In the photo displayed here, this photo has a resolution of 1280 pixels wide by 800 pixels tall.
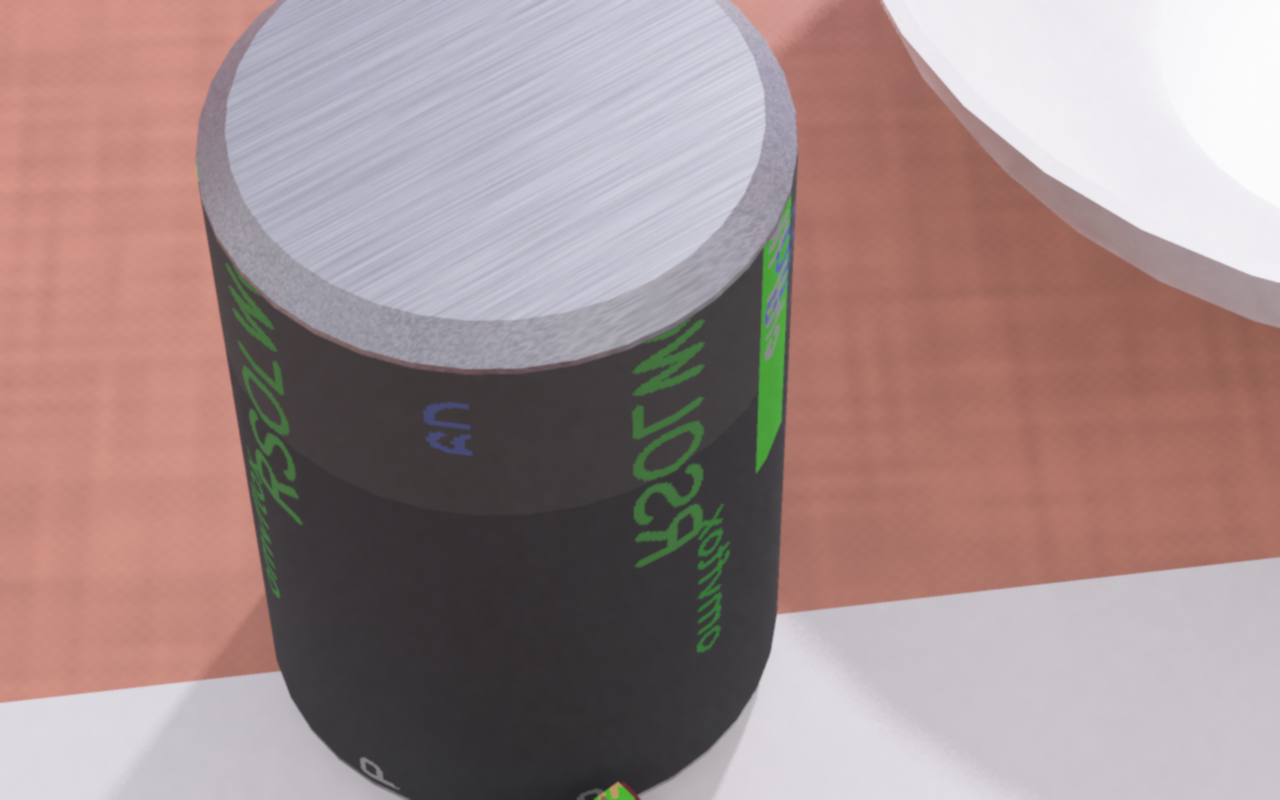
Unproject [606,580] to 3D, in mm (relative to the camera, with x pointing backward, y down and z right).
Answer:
(-429, 23, -4)

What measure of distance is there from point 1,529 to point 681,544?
12.8 centimetres

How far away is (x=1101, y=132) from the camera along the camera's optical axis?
54.9cm

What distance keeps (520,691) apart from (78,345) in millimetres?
122

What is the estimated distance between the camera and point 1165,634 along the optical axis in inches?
19.51

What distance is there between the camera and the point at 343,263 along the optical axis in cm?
39.6

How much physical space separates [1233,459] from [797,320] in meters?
0.07

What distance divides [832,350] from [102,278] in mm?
118

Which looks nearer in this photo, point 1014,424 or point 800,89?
point 1014,424

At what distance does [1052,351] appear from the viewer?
530 millimetres

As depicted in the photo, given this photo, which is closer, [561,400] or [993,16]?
[561,400]

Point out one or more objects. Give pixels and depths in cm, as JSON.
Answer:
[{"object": "can", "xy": [509, 376], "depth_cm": 39.3}]

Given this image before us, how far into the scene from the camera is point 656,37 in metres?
0.42

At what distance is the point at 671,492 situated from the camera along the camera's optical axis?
422 millimetres

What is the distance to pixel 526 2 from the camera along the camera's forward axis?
1.386 feet

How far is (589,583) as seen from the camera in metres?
0.43

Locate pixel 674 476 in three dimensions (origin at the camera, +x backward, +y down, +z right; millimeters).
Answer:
(-419, 10, 4)

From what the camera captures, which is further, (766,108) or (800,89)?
(800,89)
